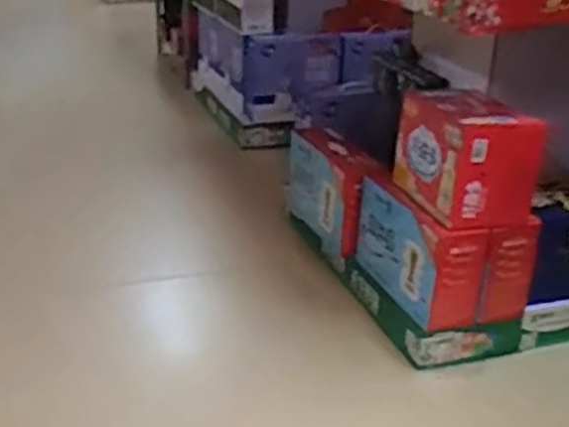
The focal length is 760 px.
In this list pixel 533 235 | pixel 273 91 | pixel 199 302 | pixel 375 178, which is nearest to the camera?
pixel 533 235

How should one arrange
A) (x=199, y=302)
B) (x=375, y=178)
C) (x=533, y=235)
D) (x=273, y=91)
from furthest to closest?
1. (x=273, y=91)
2. (x=199, y=302)
3. (x=375, y=178)
4. (x=533, y=235)

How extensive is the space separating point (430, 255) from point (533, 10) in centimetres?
47.2

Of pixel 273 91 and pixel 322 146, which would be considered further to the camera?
pixel 273 91

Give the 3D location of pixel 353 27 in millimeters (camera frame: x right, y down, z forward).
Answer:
(254, -690, 2847)

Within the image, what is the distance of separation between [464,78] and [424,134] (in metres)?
0.286

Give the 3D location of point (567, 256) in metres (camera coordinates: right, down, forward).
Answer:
(0.582, 0.089, 1.601)

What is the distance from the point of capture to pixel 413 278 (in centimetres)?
155.3

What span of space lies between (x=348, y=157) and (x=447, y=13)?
554mm

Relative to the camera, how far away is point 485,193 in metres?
1.435

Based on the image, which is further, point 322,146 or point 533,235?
point 322,146

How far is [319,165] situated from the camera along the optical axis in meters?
1.911

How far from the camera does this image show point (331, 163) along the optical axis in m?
1.849

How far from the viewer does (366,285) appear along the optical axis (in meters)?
1.766

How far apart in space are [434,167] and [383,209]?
0.154m

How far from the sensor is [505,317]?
1566mm

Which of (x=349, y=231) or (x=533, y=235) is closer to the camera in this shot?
(x=533, y=235)

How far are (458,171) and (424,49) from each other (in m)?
0.505

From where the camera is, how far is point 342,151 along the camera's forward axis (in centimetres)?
185.8

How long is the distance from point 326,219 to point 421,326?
0.416 m

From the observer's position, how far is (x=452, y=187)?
1.435m

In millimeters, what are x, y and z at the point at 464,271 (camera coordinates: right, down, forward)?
(343, 111, 1475)

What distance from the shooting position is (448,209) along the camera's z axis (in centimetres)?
145.3
